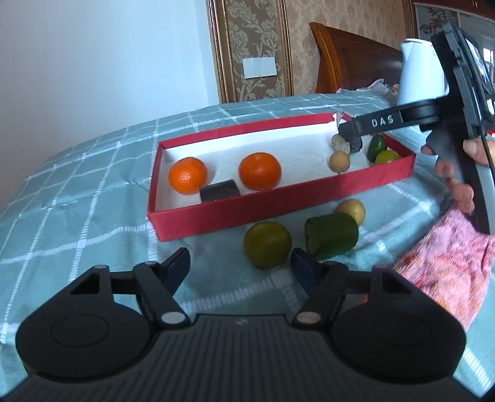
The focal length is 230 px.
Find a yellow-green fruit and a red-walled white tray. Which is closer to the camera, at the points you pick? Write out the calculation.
Yellow-green fruit: pixel (267, 246), depth: about 15.1 cm
Red-walled white tray: pixel (298, 141), depth: about 35.6 cm
Comparison: 15.1 < 35.6
Closer: yellow-green fruit
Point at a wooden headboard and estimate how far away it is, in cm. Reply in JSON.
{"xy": [353, 60], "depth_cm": 113.5}
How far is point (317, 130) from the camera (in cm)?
38.4
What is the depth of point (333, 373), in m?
0.037
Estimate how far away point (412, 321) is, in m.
0.047
